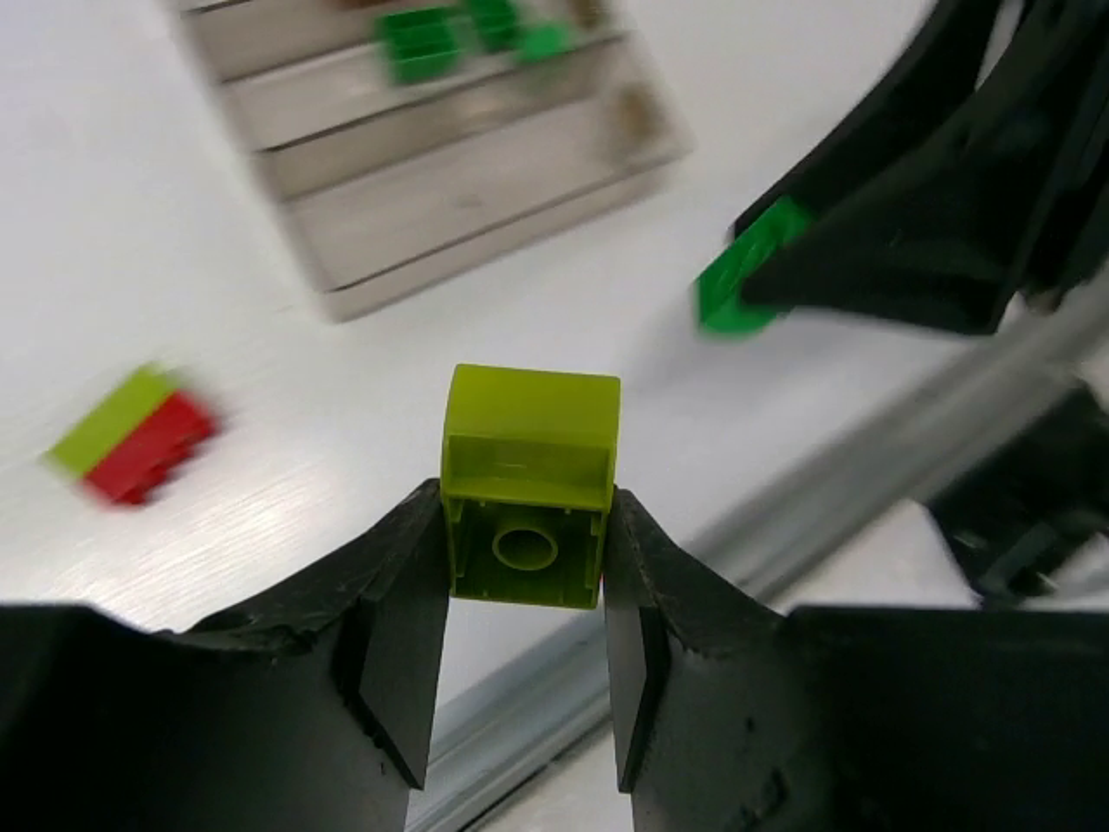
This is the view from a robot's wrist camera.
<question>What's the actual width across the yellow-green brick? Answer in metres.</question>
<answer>approximately 0.033 metres</answer>
